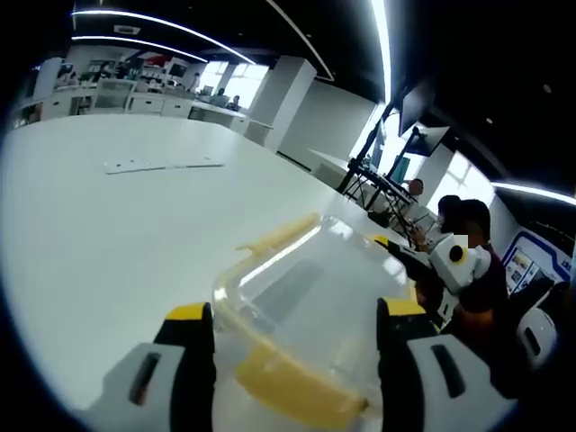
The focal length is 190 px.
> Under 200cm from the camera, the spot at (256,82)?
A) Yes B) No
B)
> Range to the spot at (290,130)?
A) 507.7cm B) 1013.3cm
A)
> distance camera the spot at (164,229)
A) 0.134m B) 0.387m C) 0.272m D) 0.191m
D)
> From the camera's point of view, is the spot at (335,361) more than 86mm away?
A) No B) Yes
B)
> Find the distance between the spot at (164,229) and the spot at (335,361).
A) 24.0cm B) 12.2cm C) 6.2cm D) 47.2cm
A)
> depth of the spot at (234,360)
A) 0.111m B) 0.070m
A)
